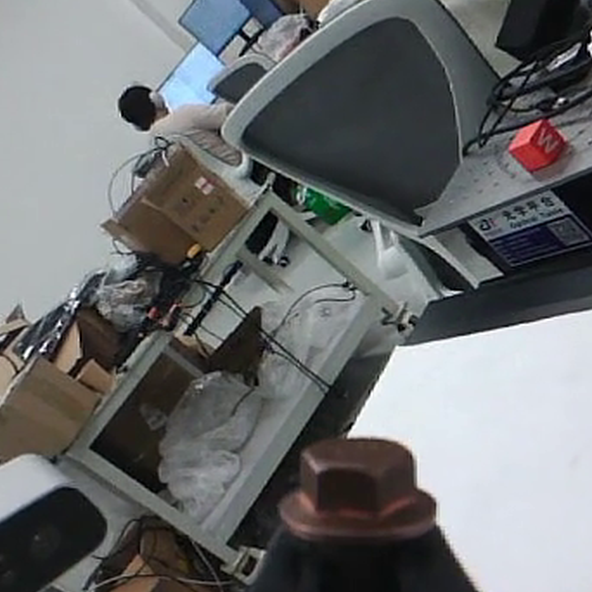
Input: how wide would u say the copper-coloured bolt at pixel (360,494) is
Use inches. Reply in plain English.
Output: I'd say 0.6 inches.
